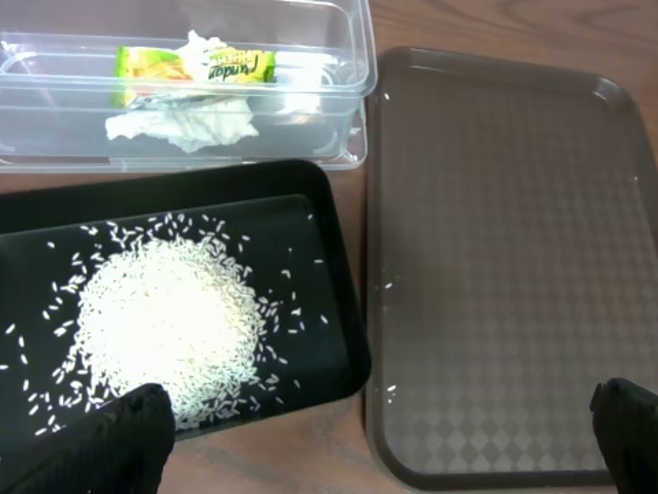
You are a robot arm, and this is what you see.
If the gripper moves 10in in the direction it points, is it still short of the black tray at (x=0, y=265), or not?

Nope.

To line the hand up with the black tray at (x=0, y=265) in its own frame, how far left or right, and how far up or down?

10.9in left and 3.2in down.

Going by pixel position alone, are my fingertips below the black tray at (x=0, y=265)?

Yep.

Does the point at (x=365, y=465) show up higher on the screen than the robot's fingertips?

Nope.

